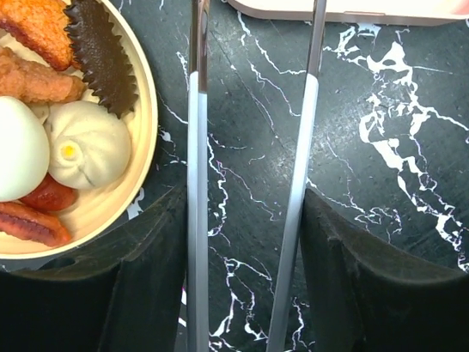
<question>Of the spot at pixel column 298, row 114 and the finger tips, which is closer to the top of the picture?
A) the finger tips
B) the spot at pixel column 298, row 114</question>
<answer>B) the spot at pixel column 298, row 114</answer>
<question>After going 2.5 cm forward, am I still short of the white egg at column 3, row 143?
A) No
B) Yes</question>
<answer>B) Yes</answer>
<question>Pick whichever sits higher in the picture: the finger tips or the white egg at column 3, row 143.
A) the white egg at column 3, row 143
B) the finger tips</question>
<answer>A) the white egg at column 3, row 143</answer>
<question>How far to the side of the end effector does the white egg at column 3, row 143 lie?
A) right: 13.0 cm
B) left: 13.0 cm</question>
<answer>B) left: 13.0 cm</answer>
